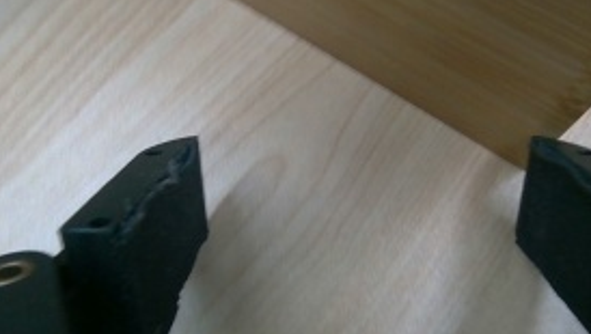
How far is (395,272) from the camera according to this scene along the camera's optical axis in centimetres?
9.8

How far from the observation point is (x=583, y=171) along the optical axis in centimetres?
7.0

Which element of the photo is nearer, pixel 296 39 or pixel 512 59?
pixel 512 59

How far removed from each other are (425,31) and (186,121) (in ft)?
0.194

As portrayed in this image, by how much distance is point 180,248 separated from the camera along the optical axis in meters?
0.086

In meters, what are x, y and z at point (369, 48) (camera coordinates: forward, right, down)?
(0.107, 0.017, -0.027)

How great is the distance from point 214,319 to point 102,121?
2.18 inches

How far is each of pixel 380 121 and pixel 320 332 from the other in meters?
0.051

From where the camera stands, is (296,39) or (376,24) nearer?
(376,24)

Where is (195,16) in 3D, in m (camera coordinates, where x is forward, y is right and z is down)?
(0.128, -0.026, -0.040)

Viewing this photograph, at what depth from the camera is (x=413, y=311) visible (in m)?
0.095

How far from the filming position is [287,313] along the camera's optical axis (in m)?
0.097

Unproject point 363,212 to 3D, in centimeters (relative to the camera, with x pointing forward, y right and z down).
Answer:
(10.4, 1.5, 1.0)

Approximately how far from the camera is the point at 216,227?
0.105 meters

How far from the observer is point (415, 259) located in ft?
0.325

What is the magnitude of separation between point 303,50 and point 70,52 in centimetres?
6.0

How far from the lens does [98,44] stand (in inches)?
4.95

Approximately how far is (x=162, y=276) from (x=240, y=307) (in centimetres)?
2.4

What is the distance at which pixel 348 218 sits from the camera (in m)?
0.104

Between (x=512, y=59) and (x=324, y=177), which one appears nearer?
(x=512, y=59)

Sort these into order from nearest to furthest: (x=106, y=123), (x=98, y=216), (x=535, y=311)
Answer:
(x=98, y=216), (x=535, y=311), (x=106, y=123)

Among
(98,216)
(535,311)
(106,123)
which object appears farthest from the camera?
(106,123)

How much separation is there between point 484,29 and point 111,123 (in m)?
0.086
